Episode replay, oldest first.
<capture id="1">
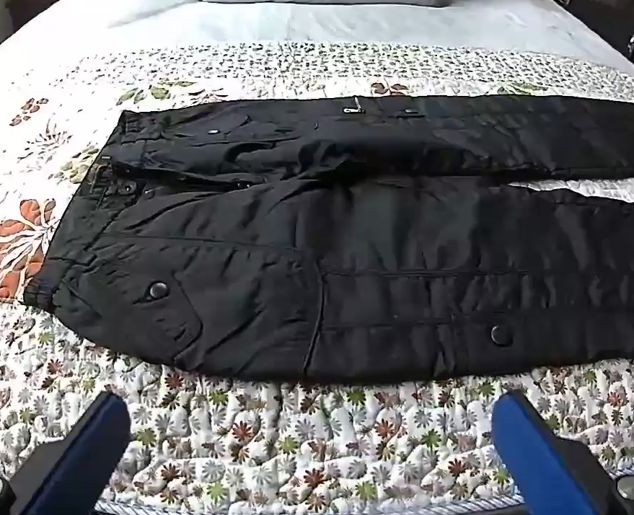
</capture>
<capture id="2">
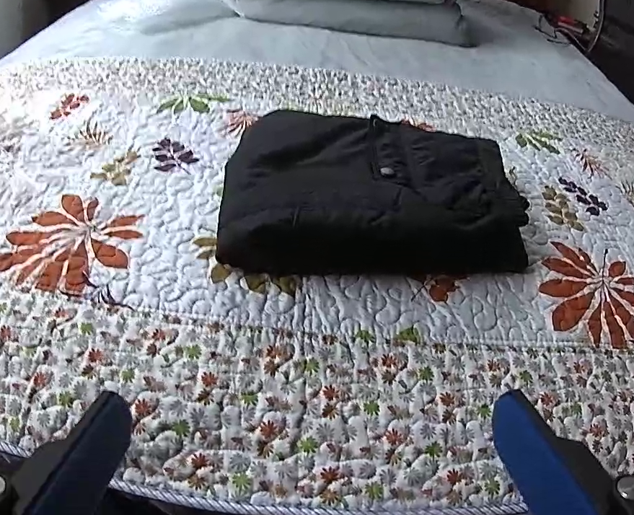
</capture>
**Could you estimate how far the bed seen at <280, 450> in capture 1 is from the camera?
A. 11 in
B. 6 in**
A. 11 in

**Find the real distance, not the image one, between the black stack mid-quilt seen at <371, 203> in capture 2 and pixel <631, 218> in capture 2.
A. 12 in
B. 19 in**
B. 19 in

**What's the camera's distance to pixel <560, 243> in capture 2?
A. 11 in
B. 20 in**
B. 20 in

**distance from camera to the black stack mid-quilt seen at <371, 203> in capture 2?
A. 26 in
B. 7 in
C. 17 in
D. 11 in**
C. 17 in

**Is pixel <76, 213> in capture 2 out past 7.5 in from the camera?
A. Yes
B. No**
A. Yes

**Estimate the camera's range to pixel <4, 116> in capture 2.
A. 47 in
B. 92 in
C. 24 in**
C. 24 in

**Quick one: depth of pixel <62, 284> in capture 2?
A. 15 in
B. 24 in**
A. 15 in

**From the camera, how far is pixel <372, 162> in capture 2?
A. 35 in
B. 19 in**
B. 19 in

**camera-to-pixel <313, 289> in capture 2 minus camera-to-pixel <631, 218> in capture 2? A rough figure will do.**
-6 in

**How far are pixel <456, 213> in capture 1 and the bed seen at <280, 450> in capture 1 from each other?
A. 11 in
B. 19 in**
A. 11 in

